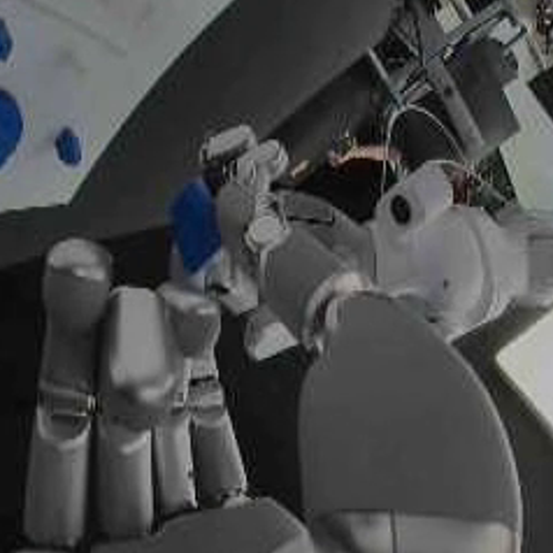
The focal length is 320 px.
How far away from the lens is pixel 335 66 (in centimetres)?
58.2

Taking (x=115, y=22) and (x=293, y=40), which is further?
(x=293, y=40)

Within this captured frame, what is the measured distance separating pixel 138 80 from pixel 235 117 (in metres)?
0.26

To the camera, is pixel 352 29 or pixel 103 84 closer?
pixel 103 84

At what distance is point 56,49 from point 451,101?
1.43 m

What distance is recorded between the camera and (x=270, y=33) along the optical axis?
338mm

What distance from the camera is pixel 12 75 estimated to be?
139 mm

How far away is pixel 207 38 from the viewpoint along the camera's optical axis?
0.27m

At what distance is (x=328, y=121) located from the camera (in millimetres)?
1499

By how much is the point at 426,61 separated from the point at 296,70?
1.02 meters

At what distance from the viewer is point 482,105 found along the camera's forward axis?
117.9cm

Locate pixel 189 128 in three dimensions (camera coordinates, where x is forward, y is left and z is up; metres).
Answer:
(0.409, 0.117, 0.166)

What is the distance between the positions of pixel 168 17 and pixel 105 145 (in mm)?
134

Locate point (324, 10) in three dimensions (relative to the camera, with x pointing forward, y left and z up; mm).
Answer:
(362, -66, 280)

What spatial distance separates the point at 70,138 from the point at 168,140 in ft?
0.60

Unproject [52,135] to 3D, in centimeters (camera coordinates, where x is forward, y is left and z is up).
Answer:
(21.1, 18.2, 9.9)

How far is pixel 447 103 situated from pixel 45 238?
143.8 cm

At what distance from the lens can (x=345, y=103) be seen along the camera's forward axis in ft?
4.63

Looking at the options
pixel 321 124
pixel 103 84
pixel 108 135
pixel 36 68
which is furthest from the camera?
pixel 321 124

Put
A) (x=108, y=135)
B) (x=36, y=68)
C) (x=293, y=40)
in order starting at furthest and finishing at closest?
(x=293, y=40) → (x=108, y=135) → (x=36, y=68)

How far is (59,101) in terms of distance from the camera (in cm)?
19.1

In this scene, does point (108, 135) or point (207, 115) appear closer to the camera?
point (108, 135)

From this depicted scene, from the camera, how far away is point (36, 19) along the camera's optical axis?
0.13 m
